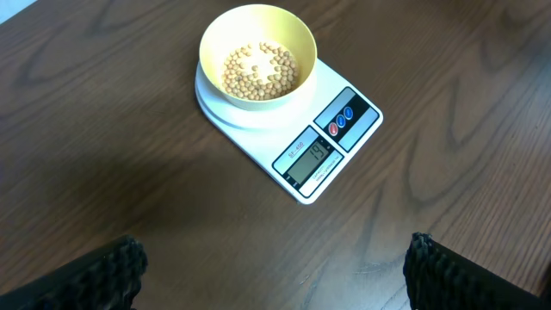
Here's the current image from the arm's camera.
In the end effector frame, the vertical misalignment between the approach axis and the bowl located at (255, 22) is 0.07 m up.
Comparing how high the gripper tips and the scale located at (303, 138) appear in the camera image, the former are lower.
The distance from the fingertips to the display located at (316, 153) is 0.23 m.
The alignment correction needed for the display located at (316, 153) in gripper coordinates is 0.04 m right and 0.07 m down.
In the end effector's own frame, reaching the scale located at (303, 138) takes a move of 0.03 m right, 0.05 m down and 0.23 m forward.
